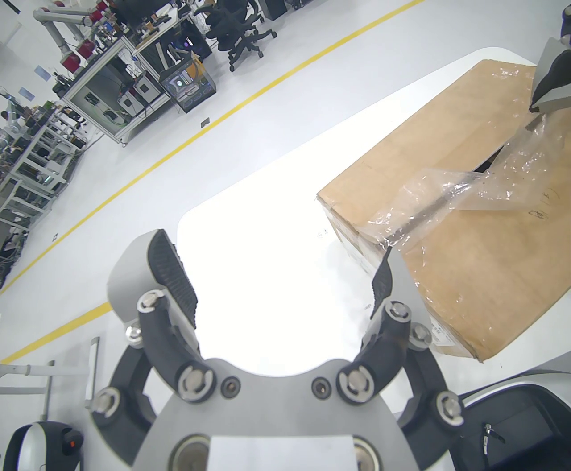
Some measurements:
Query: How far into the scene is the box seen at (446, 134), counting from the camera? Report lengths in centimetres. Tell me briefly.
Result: The camera is 24 centimetres from the box seen at (446, 134).
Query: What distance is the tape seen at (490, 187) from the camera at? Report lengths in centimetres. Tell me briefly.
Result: Roughly 20 centimetres.
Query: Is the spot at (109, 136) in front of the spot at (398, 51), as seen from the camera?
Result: no
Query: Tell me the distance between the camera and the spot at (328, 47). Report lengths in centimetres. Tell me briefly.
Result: Maybe 190 centimetres.
